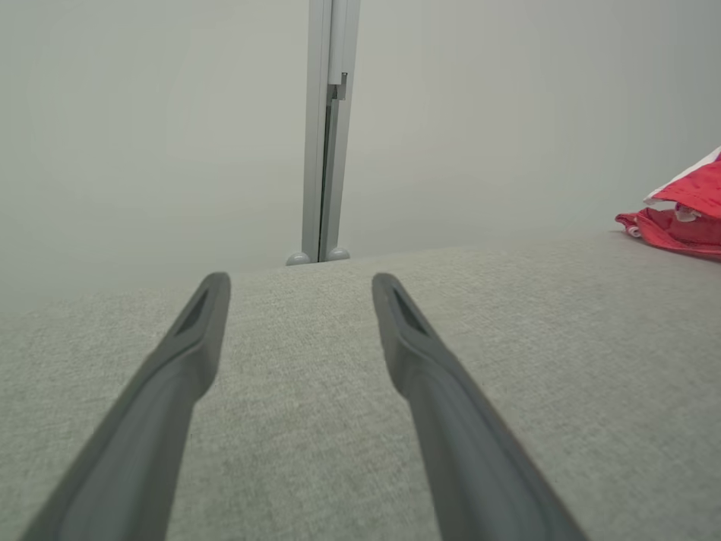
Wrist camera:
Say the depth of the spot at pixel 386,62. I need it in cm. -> Roughly 51.4 centimeters from the viewpoint.
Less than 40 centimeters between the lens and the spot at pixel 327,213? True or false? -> false
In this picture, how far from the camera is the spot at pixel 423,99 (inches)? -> About 22.3 inches.
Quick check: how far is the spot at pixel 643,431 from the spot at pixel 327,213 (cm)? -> The distance is about 48.1 centimeters.
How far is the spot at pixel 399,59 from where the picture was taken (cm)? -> Estimated at 52.1 centimeters.
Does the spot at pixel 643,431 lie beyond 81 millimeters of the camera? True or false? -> true
